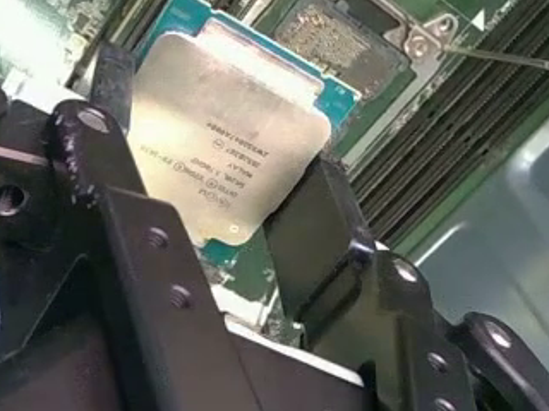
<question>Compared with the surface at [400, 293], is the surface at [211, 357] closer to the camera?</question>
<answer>yes</answer>
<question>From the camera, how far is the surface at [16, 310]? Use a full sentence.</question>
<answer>The surface at [16, 310] is at a depth of 9.6 cm.</answer>
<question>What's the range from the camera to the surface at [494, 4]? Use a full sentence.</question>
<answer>Along the camera's viewing axis, the surface at [494, 4] is 27.2 cm out.</answer>
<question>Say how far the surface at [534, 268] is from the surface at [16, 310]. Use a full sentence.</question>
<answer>The straight-line distance between the surface at [534, 268] and the surface at [16, 310] is 22.1 cm.</answer>
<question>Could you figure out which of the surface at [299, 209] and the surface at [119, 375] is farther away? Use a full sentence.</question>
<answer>Checking the surface at [299, 209] against the surface at [119, 375], the farther from the camera turns out to be the surface at [299, 209].</answer>
